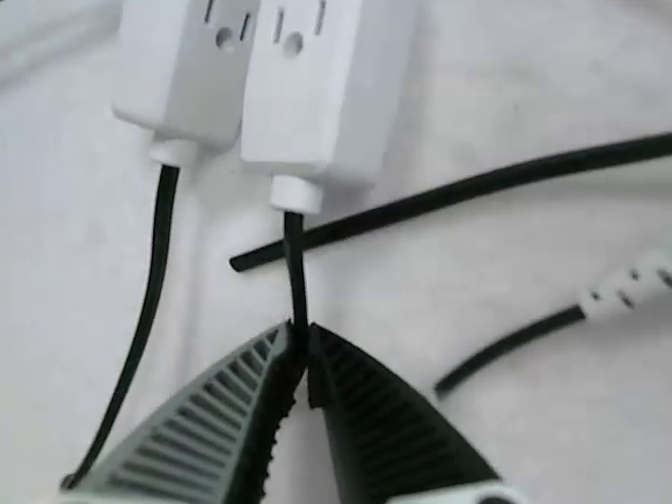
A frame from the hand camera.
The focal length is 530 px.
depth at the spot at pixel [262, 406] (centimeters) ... 10.3
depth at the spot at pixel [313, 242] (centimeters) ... 12.0
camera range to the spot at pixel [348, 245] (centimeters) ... 11.9
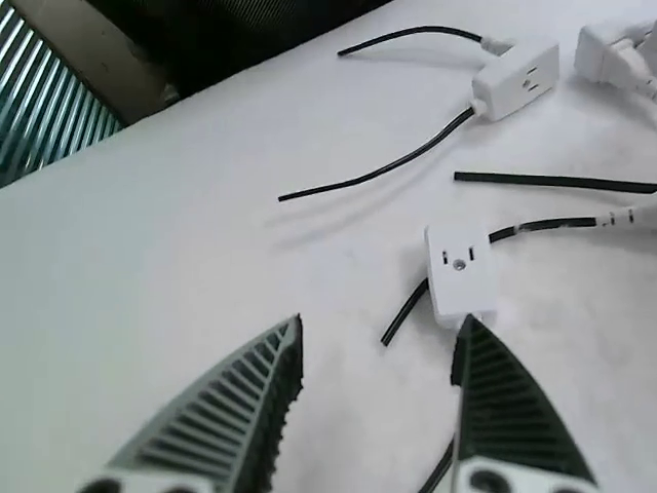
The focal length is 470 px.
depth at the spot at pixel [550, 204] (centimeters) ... 21.2
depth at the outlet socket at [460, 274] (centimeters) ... 19.3
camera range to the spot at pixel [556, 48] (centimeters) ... 22.7
